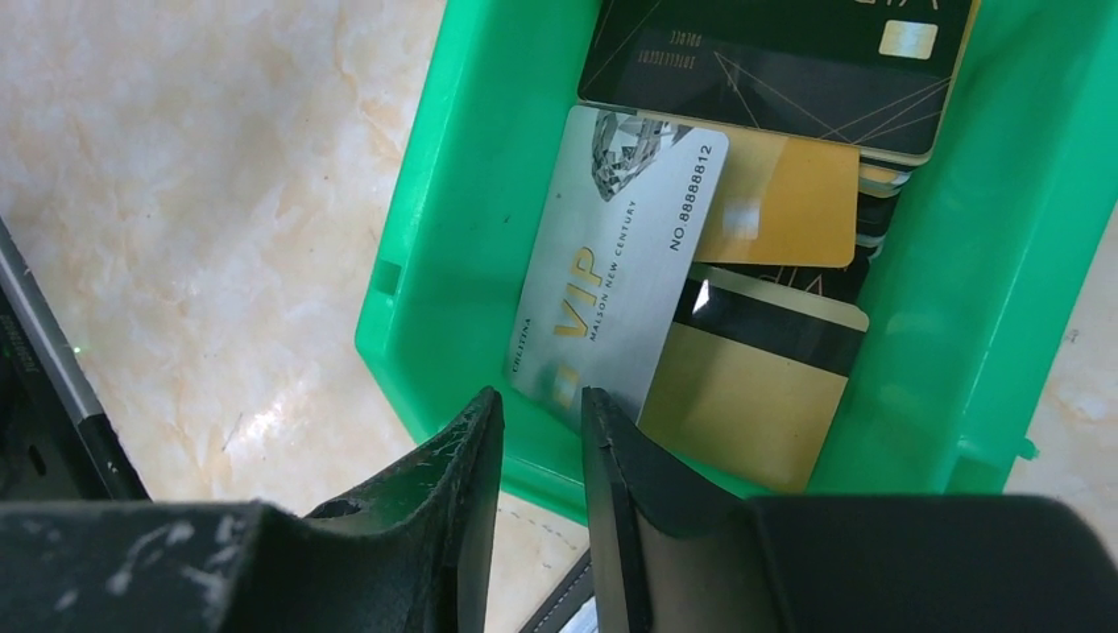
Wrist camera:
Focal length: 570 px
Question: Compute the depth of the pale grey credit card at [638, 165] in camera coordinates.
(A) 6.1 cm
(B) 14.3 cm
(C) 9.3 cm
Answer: B

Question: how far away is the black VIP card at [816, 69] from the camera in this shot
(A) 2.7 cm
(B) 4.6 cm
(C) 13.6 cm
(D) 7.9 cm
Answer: C

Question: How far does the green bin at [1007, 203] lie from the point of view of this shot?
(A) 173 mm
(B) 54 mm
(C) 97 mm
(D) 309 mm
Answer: C

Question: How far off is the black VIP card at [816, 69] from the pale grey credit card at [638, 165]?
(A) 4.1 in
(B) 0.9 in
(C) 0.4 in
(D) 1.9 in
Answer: D

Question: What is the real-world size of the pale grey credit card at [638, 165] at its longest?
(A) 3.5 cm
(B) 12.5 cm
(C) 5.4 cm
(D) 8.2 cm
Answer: D

